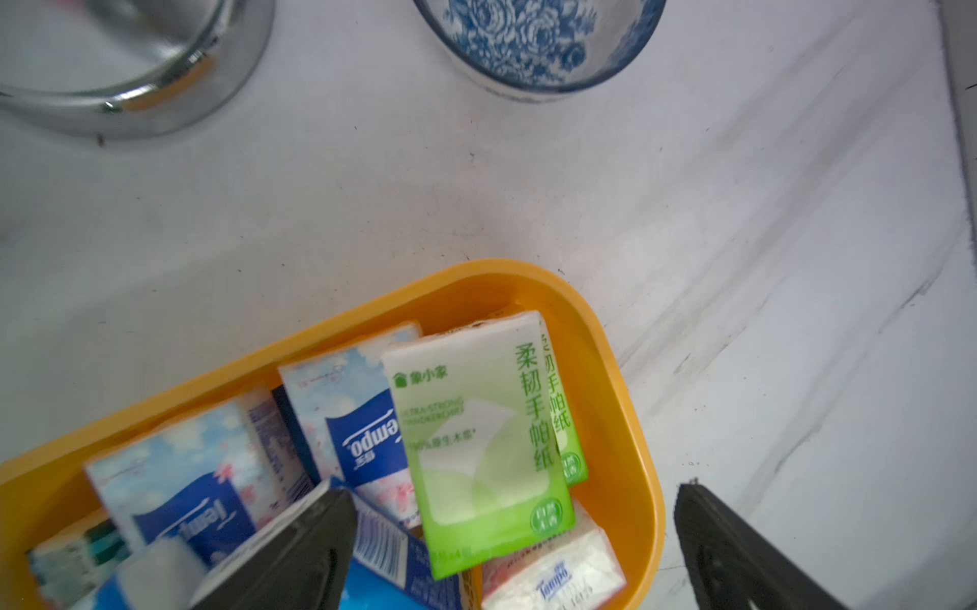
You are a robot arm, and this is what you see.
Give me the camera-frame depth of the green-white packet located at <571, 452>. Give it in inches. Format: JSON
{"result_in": 6}
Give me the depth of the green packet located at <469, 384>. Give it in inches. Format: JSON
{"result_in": 5}
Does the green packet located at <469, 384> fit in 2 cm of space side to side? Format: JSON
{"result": false}
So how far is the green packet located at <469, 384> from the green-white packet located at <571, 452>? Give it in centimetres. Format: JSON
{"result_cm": 6}
